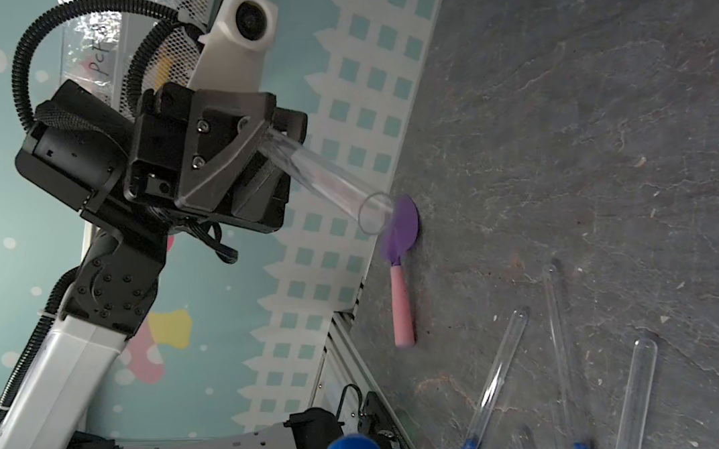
Operator: Report the depth value at pixel [29, 385].
A) 0.175 m
B) 0.349 m
Robot: B) 0.349 m
Operator: Is pixel [474, 247] less than 1 m away from where the picture was taken?
A) Yes
B) No
Robot: A) Yes
Operator: Tell me the distance between pixel [398, 298] and pixel [474, 247].
A) 0.280 m
B) 0.587 m
C) 0.133 m
Robot: C) 0.133 m
Operator: Is the distance from the camera to pixel [28, 185] greater than the distance to pixel [234, 102]?
A) Yes
B) No
Robot: A) Yes
